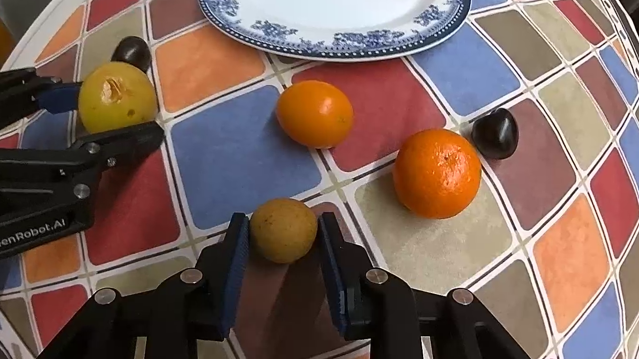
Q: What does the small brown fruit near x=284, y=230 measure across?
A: 1.0 inches
